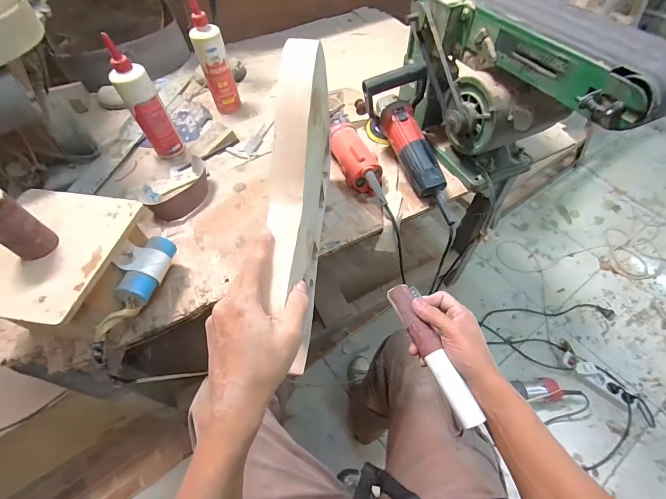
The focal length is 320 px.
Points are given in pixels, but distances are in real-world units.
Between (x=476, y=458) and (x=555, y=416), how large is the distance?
0.74 metres

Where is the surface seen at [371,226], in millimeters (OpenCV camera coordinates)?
(74, -44, 598)

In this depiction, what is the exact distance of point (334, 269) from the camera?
132.5cm

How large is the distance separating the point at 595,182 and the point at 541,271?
2.050 ft

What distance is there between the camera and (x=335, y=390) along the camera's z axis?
1.10 metres

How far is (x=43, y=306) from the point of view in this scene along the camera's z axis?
380 millimetres

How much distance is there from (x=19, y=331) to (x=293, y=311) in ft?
1.67

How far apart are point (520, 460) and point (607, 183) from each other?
1726 millimetres

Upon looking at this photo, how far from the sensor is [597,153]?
5.274 ft

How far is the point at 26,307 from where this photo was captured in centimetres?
37.7

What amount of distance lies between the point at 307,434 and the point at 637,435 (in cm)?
105.6

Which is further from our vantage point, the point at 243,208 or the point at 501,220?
the point at 501,220

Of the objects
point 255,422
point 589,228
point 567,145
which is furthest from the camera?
point 589,228

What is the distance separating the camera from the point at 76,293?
0.39 meters

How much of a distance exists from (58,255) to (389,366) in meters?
0.61

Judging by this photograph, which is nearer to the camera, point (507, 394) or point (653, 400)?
point (507, 394)

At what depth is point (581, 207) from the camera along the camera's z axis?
147.9 cm

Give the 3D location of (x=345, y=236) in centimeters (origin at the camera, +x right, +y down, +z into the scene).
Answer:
(2.3, -2.5, 58.5)

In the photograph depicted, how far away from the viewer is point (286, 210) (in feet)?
1.16

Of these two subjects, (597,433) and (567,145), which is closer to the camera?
(567,145)

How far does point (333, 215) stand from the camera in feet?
2.02

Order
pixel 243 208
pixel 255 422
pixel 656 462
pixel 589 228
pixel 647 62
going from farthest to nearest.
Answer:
1. pixel 589 228
2. pixel 656 462
3. pixel 243 208
4. pixel 647 62
5. pixel 255 422

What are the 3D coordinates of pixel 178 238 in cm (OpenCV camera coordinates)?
(-29.3, -2.1, 60.0)
